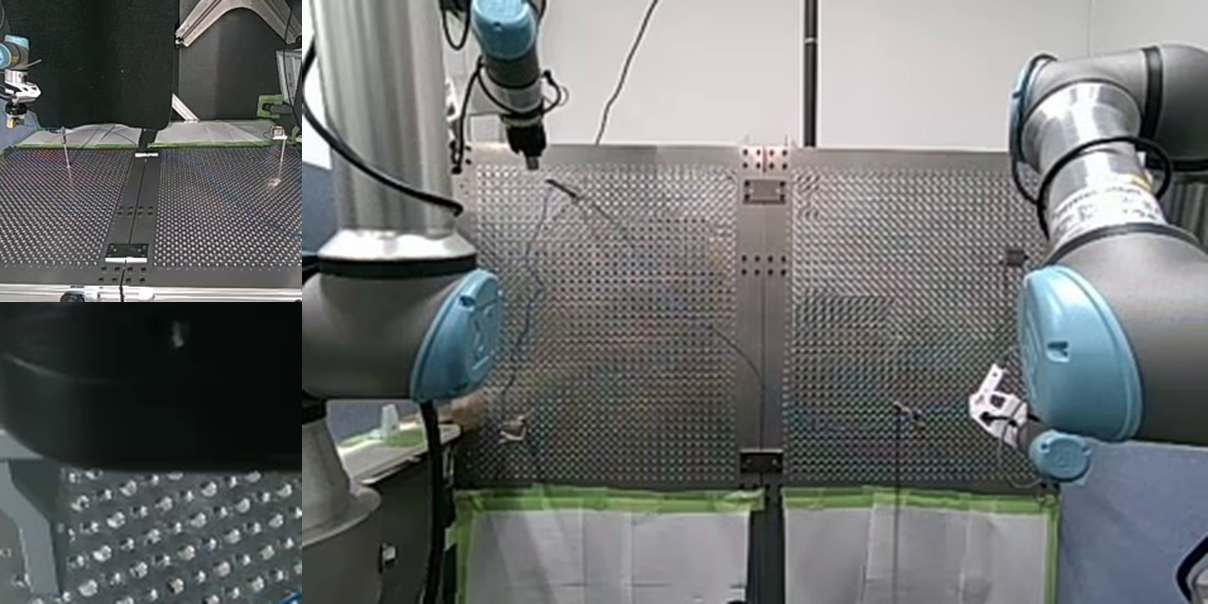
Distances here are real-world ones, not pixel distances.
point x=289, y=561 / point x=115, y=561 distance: 9.6 cm
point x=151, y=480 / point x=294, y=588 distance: 9.4 cm
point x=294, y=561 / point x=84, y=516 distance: 11.6 cm
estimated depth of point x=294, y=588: 43.6 cm
